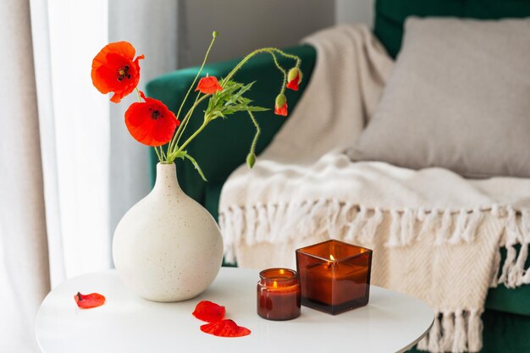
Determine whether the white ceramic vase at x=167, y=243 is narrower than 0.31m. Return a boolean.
True
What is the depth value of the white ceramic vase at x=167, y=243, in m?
I'd say 1.6m.
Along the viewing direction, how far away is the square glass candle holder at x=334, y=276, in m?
It's 1.6m away.
